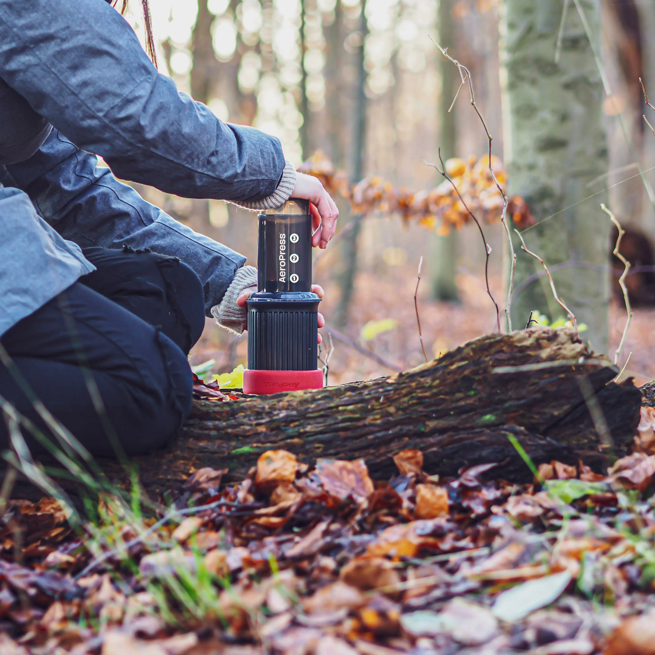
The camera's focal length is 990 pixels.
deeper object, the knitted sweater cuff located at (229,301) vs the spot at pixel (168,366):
the knitted sweater cuff located at (229,301)
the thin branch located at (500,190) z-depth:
115.7 centimeters
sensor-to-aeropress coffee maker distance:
120.7 centimeters
